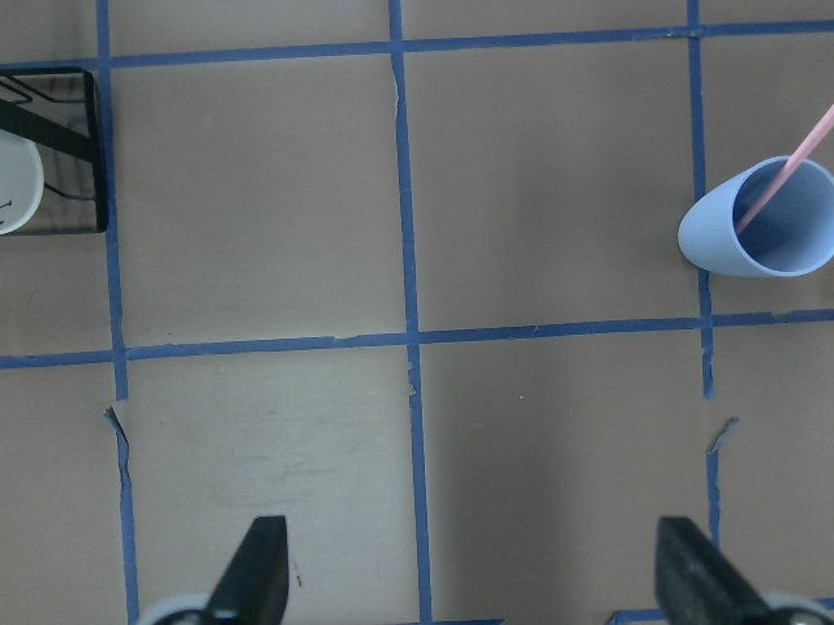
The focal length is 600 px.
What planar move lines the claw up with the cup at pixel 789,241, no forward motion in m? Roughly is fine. The lateral and vertical move bringing the gripper in line with the cup at pixel 789,241 is 0.25 m right and 0.08 m up.
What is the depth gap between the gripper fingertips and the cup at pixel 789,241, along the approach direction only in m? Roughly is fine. Ignoring sideways offset, the cup at pixel 789,241 is ahead of the fingertips along the tool axis by 0.29 m.
